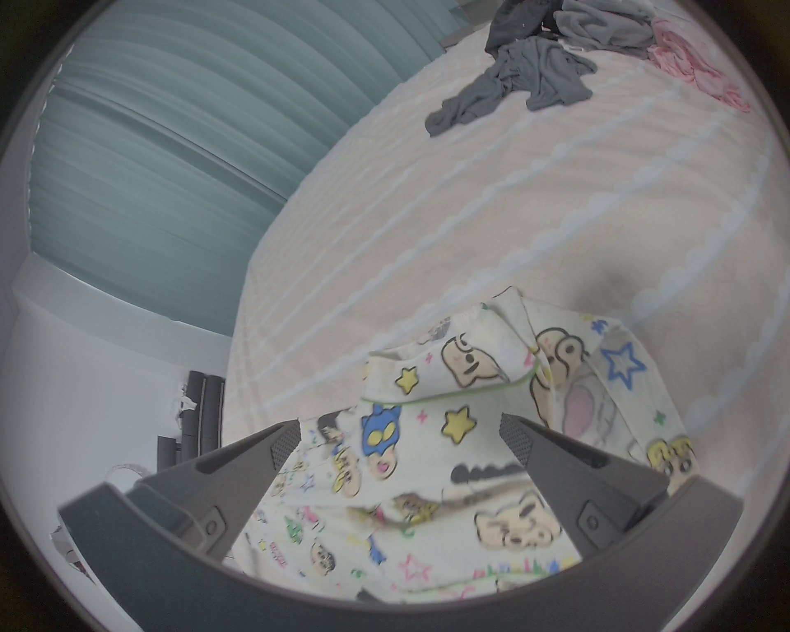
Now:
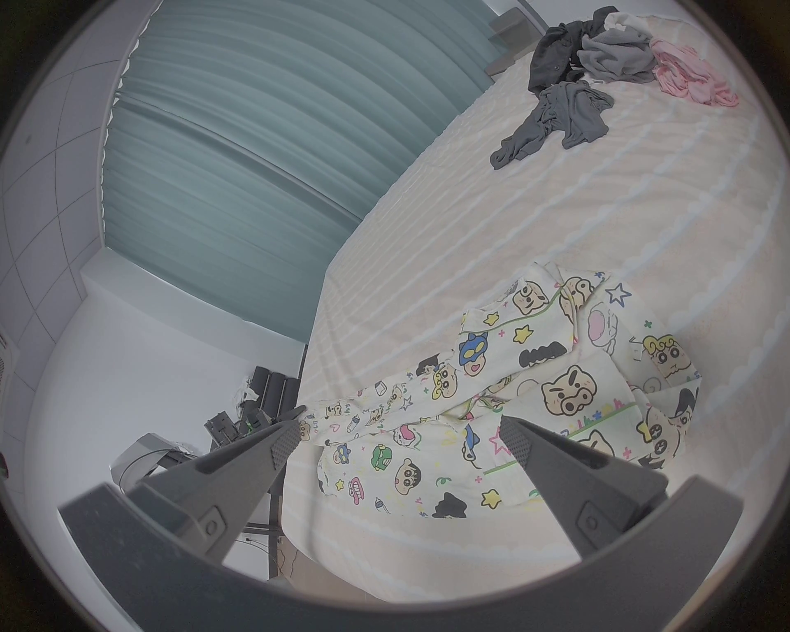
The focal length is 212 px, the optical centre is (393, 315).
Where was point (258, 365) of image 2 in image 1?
[191, 369]
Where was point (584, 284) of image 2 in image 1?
[572, 346]
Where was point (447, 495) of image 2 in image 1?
[364, 590]
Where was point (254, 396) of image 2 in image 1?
[192, 405]
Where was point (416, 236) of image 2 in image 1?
[329, 225]
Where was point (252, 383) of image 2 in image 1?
[188, 390]
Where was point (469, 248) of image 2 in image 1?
[386, 245]
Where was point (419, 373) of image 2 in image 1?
[320, 432]
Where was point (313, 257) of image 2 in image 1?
[237, 245]
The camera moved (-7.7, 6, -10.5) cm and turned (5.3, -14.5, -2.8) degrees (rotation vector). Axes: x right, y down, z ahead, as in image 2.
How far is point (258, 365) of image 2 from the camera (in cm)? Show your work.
Match in image 1: (191, 369)
Lens distortion: too large to triangulate
Depth ~ 195.1 cm
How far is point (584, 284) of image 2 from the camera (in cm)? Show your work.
Match in image 1: (572, 346)
Lens distortion: too large to triangulate
Depth ~ 16.9 cm
